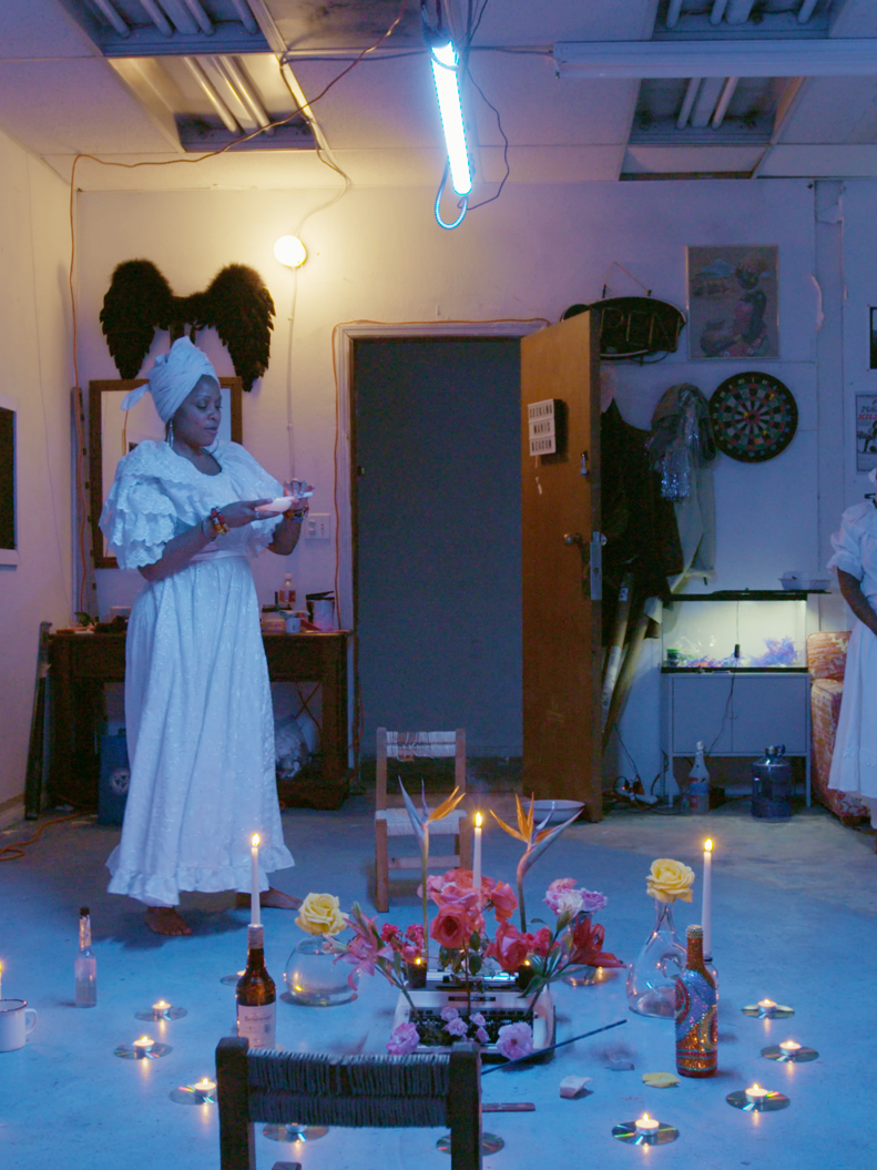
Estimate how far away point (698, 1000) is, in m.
2.920
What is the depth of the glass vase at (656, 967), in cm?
329.9
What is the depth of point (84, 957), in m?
3.451
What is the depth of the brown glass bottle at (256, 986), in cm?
276.4
